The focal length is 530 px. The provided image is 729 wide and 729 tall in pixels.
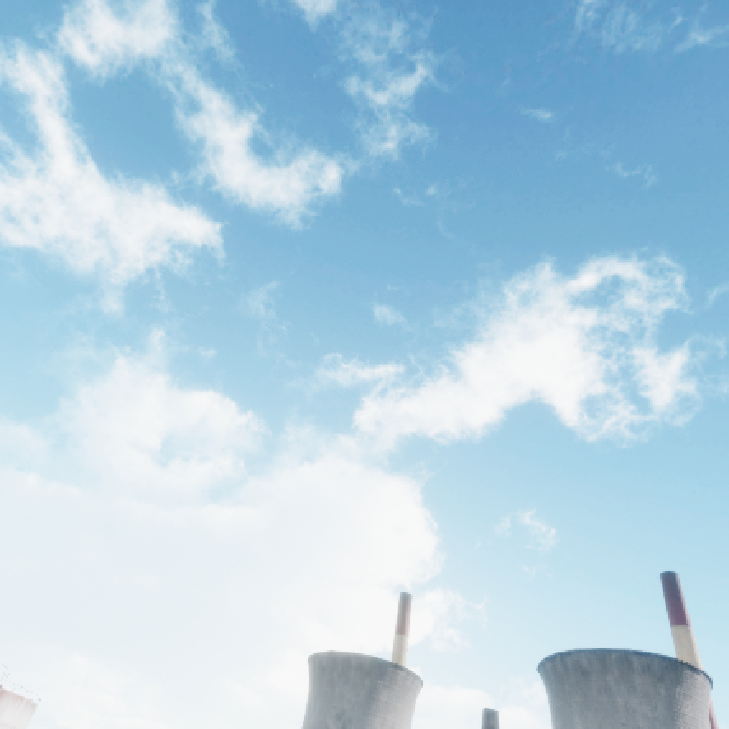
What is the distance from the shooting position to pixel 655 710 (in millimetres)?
73496

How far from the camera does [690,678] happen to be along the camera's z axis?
3047 inches

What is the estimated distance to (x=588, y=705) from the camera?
76510 mm

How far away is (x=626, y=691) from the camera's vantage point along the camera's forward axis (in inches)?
2969
